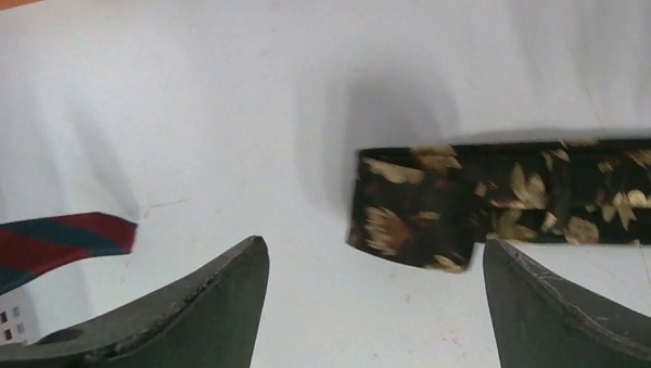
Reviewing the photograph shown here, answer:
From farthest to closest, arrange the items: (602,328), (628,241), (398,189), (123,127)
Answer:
(123,127) → (628,241) → (398,189) → (602,328)

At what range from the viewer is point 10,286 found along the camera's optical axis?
0.758ft

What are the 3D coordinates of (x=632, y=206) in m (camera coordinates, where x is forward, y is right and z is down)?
(0.264, 0.187, 0.014)

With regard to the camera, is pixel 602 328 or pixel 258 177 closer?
pixel 602 328

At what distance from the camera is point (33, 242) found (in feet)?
0.818

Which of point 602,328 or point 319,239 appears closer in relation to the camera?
point 602,328

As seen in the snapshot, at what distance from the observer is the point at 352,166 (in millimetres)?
294

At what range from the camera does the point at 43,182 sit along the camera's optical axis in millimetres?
321

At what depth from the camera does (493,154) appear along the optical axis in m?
0.275

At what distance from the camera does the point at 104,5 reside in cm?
31.4

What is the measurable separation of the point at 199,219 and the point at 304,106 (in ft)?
0.323

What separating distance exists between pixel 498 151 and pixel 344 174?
9.6 cm

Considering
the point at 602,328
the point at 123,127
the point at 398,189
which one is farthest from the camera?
the point at 123,127

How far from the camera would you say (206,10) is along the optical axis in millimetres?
305

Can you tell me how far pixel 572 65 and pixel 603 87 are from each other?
0.024 metres

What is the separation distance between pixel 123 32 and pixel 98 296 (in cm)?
17.1

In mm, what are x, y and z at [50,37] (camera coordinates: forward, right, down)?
(319, -174, -93)

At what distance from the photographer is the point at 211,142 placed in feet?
1.004

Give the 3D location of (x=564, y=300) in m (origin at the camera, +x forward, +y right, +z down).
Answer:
(0.087, 0.047, 0.023)

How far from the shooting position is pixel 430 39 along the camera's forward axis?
0.286m

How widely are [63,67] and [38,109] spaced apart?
0.031m

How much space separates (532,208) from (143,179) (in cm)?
24.4

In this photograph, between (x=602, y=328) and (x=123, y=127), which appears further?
(x=123, y=127)
